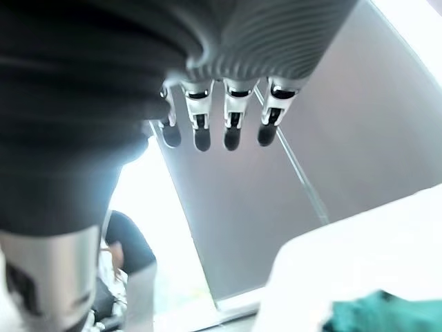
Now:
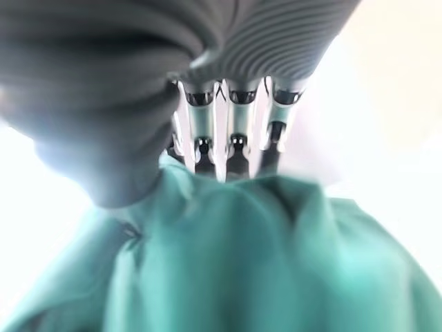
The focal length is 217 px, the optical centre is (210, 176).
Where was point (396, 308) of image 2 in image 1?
out of view
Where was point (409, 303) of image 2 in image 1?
out of view
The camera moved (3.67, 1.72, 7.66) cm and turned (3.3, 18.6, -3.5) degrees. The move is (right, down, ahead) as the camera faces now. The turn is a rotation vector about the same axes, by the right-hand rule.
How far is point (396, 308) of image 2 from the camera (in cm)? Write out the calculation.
In image 1: out of view, so can't triangulate
Depth ≈ 6.9 cm
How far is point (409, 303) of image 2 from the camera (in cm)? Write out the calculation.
In image 1: out of view, so can't triangulate
Depth ≈ 7.1 cm
